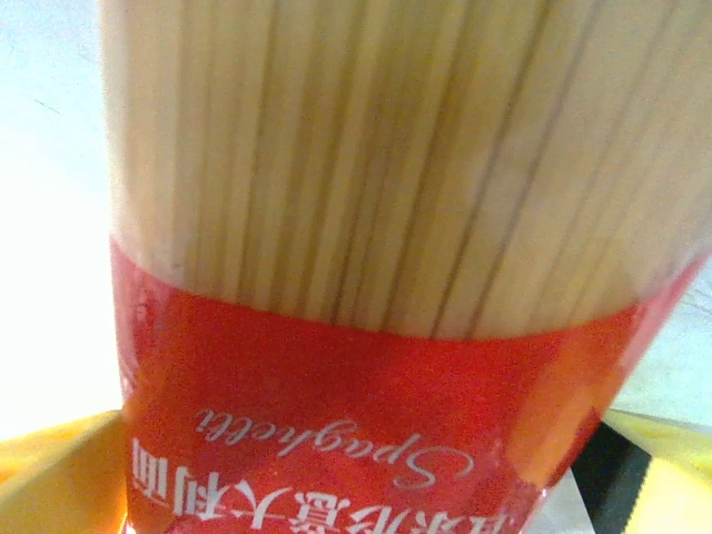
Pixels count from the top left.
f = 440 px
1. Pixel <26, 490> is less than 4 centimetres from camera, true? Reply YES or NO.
NO
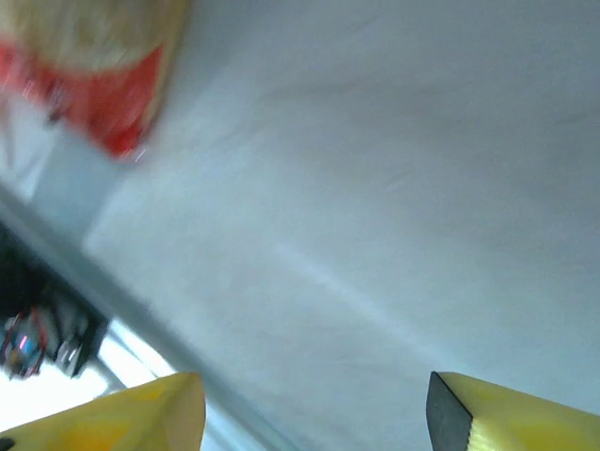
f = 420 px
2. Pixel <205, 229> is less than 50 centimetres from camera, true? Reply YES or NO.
YES
